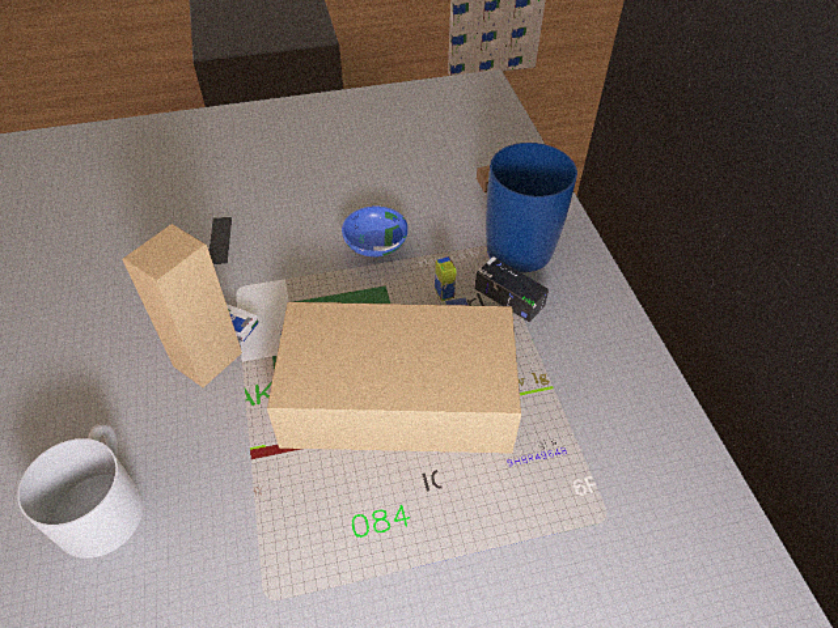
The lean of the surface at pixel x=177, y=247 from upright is 90°.
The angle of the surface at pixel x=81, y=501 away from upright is 90°.
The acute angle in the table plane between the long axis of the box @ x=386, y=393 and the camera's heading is 89°.
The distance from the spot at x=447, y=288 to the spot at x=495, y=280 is 5.6 centimetres.
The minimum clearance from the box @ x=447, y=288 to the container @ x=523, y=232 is 6.6 centimetres.
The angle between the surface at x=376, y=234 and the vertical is 87°.
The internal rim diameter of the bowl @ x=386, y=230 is 7.7 centimetres.
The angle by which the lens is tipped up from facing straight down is 40°.
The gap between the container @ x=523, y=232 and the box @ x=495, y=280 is 1.4 centimetres.
